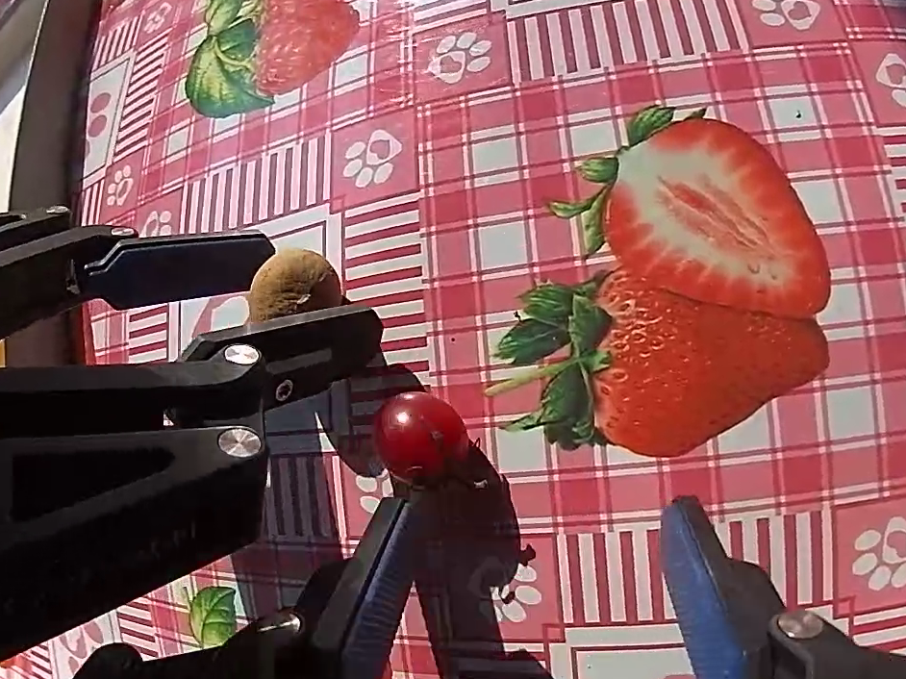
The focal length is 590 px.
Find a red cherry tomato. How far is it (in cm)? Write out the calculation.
Pixel: (419, 434)
Edges: (393, 397), (446, 477)
Size in the image = sqrt((446 - 393)^2 + (477 - 397)^2) = 96 px
Physical size: about 2.0 cm
Distance from the camera = focal length * physical size / size in the image = 590 * 2.0 / 96 = 12.3 cm
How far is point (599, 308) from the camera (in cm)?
14.5
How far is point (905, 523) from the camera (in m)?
0.12
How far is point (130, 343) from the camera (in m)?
0.19
